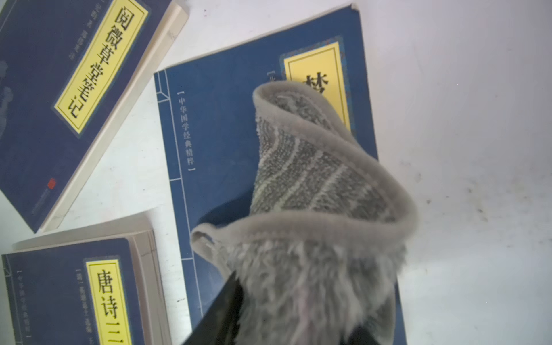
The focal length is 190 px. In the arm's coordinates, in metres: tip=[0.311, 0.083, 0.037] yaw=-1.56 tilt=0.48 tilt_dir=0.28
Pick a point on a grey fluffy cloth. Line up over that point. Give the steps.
Grey fluffy cloth: at (323, 292)
Spot straight below the gripper: (283, 256)
Offset right in the picture: about 0.018 m
Offset up in the picture: about 0.016 m, after correcting for the viewing angle (in raw pixels, the point is below the landing spot)
Picture right, in the arm's axes = (cos(yaw), sin(yaw)) = (cos(-1.56), sin(-1.56)) = (0.011, -1.000)
Picture up, in the arm's axes = (-sin(yaw), cos(yaw)) = (1.000, 0.011)
Move = offset right * picture right + offset up * picture up = 0.018 * (0.011, -1.000) + 0.016 * (1.000, 0.011) = (0.016, -0.018) m
Target = tip + move = (0.311, 0.083) + (0.016, -0.018) = (0.327, 0.065) m
Length of the move = sqrt(0.016^2 + (-0.018)^2) = 0.024 m
Already lined up (within 0.02 m)? 0.024 >= 0.02, so no
